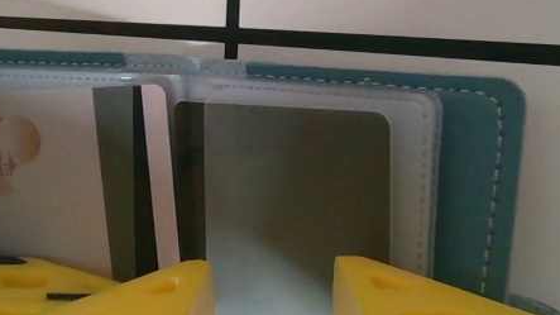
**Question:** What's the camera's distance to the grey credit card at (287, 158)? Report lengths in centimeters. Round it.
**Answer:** 11 centimeters

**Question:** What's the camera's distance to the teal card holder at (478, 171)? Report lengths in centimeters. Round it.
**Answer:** 10 centimeters

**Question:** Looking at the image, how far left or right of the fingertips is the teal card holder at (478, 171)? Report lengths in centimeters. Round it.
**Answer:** Right by 4 centimeters

